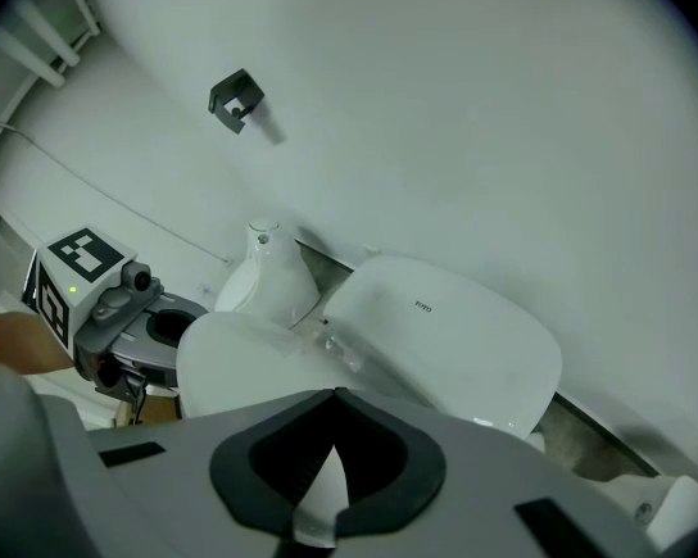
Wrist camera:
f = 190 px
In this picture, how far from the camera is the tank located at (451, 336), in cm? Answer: 20.6 cm
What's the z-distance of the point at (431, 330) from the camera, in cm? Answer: 21.8 cm
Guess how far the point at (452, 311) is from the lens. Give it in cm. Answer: 22.3 cm
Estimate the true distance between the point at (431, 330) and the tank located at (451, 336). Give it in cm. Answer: 2.3 cm
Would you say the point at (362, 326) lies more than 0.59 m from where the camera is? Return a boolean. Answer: False
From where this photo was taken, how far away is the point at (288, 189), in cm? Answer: 84.4 cm
